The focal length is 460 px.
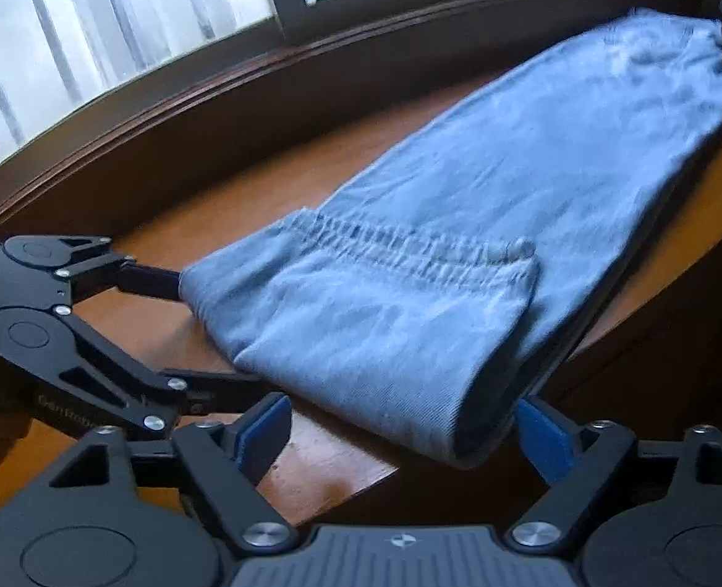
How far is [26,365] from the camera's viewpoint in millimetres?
137

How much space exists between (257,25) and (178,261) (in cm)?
37.0

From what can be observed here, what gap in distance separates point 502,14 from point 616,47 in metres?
0.169

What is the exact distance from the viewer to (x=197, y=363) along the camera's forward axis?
0.808 ft

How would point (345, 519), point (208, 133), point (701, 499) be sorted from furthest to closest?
1. point (208, 133)
2. point (345, 519)
3. point (701, 499)

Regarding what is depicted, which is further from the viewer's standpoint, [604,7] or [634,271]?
[604,7]

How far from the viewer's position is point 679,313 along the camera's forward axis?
17.5 centimetres

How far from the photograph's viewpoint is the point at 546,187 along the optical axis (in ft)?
0.783

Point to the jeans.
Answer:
(472, 230)

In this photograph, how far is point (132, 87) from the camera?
1.732 ft

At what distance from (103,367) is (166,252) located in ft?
0.801

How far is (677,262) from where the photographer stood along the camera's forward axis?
167 millimetres

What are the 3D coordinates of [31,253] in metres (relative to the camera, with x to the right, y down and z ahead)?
(-0.172, -0.020, 0.195)

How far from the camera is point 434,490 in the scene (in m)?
0.163

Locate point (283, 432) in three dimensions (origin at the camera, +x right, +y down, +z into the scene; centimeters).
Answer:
(-2.2, 3.8, 12.5)

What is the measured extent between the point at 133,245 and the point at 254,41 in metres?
0.316

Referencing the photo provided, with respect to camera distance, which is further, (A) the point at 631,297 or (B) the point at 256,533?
(A) the point at 631,297

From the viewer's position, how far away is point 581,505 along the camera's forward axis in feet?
0.196
